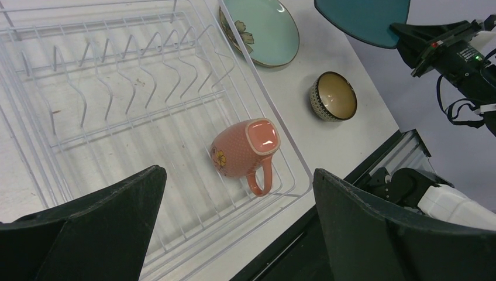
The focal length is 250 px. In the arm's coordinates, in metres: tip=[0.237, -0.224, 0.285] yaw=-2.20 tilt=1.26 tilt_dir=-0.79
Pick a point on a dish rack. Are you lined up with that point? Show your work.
Dish rack: pixel (128, 86)
Where the gripper would land if lowered straight down: (160, 207)
Error right in the picture ≈ -0.074 m
Error up in the picture ≈ 0.187 m
Picture right, in the arm's axes = (cos(yaw), sin(yaw)) = (cos(-2.20), sin(-2.20)) = (-0.589, -0.808)
Picture up, in the arm's axes = (-sin(yaw), cos(yaw)) = (0.808, -0.589)
Move = error right × picture right + error up × picture up = -0.074 × (-0.589, -0.808) + 0.187 × (0.808, -0.589) = (0.195, -0.050) m
Target = tip + move = (0.237, -0.224) + (0.195, -0.050) = (0.432, -0.274) m
Distance to move = √(0.195² + (-0.050)²) = 0.201 m
Lined up (within 0.02 m)? 0.201 ≥ 0.02, so no
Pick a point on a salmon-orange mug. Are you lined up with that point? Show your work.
Salmon-orange mug: pixel (245, 146)
Where the gripper would land if lowered straight down: (160, 207)
Error right in the picture ≈ 0.078 m
Error up in the picture ≈ 0.073 m
Picture right, in the arm's axes = (cos(yaw), sin(yaw)) = (cos(-2.20), sin(-2.20)) = (-0.589, -0.808)
Picture up, in the arm's axes = (-sin(yaw), cos(yaw)) = (0.808, -0.589)
Move = error right × picture right + error up × picture up = 0.078 × (-0.589, -0.808) + 0.073 × (0.808, -0.589) = (0.013, -0.106) m
Target = tip + move = (0.237, -0.224) + (0.013, -0.106) = (0.250, -0.330) m
Distance to move = √(0.013² + (-0.106)²) = 0.107 m
Lined up (within 0.02 m)? 0.107 ≥ 0.02, so no
